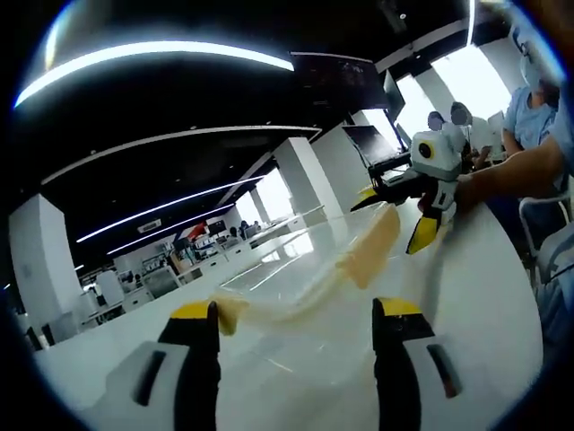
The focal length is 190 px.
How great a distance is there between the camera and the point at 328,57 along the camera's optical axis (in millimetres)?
725

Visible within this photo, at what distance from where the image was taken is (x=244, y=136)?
377.6 cm

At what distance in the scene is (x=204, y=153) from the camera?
359.5 centimetres

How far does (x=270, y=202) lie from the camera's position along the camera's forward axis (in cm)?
575.1

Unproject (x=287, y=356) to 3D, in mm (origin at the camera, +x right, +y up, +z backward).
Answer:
(-4, -129, -140)

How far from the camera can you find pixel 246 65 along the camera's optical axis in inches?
78.99

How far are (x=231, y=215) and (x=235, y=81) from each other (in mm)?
4568

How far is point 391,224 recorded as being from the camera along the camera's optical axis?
6.21 inches

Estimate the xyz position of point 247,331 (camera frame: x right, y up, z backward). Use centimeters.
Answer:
(-5.9, -15.2, -21.0)

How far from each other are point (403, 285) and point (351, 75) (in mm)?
1067

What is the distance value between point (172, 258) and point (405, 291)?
2.58m

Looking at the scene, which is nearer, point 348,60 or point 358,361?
point 358,361

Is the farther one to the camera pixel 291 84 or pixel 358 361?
pixel 291 84

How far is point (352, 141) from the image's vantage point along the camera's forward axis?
807 millimetres

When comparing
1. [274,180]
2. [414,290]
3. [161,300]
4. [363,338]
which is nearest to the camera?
[363,338]

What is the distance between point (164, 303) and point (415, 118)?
497.2 cm

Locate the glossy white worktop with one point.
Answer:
(502, 296)

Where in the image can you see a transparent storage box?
(305, 279)

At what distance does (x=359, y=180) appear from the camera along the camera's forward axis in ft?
14.86
